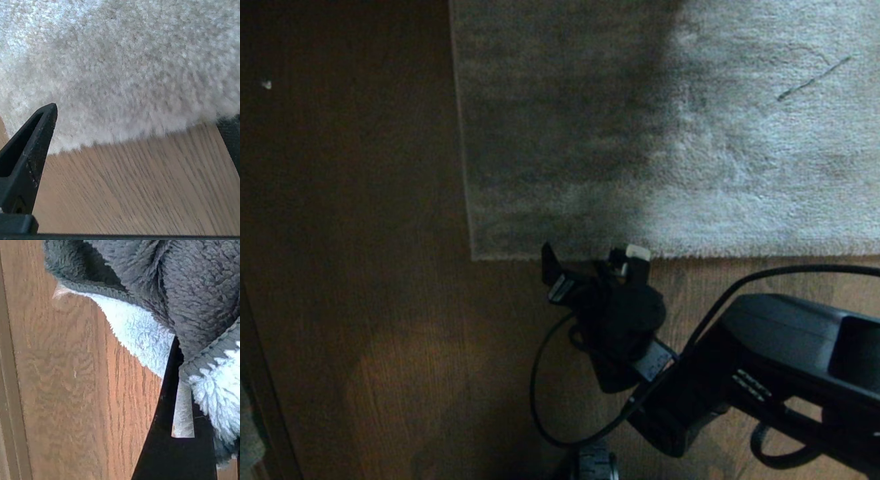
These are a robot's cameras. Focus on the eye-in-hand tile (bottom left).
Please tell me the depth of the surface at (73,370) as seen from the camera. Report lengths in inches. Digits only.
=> 21.1
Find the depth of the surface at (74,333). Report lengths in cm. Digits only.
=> 50.9
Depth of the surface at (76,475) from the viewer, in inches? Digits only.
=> 24.6
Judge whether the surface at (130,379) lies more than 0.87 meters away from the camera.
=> no
